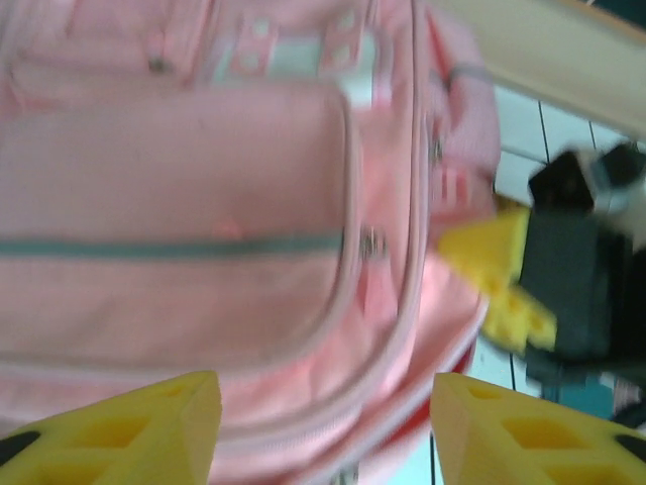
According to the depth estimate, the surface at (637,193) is 8.1 inches from the camera.
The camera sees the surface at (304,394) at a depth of 6.6 inches.
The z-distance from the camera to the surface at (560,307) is 6.3 inches.
